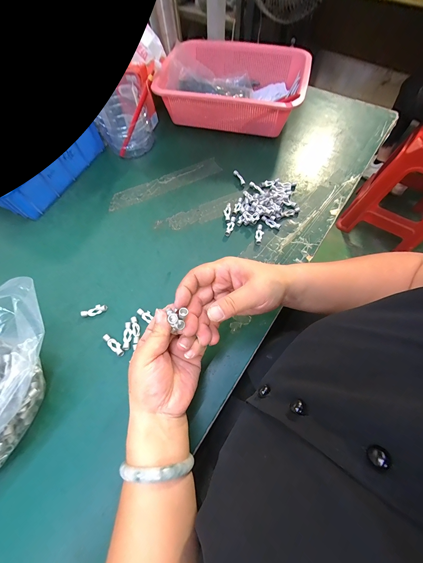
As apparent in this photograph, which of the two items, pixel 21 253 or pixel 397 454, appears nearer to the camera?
pixel 397 454

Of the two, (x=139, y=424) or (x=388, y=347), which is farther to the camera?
(x=139, y=424)

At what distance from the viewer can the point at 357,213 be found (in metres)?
1.162

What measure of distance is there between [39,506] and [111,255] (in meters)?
0.317

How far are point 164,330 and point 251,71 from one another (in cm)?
62.8

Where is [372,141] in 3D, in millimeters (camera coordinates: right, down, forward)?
(339, -295, 472)

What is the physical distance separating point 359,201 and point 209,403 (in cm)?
125.1

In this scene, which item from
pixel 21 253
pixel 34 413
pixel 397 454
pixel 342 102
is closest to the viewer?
pixel 397 454

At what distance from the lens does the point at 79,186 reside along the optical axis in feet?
1.466

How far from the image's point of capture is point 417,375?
13.8cm

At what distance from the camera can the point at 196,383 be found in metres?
0.237

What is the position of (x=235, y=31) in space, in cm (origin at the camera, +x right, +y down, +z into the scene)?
(13.5, -139.5, 124.9)

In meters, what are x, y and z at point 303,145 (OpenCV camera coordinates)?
(0.192, -0.284, 0.469)

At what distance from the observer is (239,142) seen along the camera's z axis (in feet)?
1.551

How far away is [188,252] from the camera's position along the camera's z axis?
374mm

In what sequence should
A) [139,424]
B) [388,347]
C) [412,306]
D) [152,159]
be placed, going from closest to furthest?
[388,347]
[412,306]
[139,424]
[152,159]

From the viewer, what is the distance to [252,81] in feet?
1.745

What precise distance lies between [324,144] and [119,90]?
43.0cm

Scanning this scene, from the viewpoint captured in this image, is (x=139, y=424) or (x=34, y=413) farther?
(x=34, y=413)

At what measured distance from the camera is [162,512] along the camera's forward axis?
0.184m

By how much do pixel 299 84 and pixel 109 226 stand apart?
17.93 inches

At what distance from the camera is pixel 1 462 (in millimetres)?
243

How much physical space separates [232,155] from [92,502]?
572 millimetres
